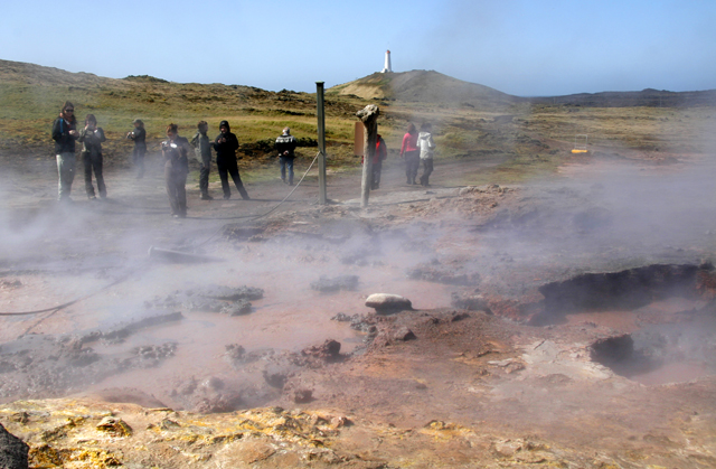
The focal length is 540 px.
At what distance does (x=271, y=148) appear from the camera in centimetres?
1761

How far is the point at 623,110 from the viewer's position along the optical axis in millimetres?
45469

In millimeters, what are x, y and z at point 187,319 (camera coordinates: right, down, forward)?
(-1702, 848, 5402)

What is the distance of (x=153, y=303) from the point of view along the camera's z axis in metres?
5.71

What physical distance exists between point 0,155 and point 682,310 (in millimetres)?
15785

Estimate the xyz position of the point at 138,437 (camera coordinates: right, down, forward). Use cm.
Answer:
(-98, 91, 242)

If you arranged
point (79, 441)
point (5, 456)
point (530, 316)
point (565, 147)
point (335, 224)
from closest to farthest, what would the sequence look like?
1. point (5, 456)
2. point (79, 441)
3. point (530, 316)
4. point (335, 224)
5. point (565, 147)

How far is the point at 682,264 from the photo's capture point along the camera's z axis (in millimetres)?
6000

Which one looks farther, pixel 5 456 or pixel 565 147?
pixel 565 147

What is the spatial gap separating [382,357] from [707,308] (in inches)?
137

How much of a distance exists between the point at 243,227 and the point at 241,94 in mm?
27237

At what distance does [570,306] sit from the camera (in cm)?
567

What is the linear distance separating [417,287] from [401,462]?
4.05 m

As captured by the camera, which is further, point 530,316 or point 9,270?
point 9,270

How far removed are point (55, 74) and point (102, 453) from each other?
3029cm

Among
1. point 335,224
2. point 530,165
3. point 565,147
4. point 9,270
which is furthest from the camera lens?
point 565,147

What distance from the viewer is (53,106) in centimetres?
2095

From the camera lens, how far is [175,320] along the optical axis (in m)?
5.32

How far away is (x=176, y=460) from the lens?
88.1 inches

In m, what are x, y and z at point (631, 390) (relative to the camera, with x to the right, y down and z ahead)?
(1.91, 1.09, 3.79)

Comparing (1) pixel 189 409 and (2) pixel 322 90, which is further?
(2) pixel 322 90

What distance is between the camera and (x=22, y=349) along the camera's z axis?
4.54 meters

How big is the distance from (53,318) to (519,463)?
467 cm
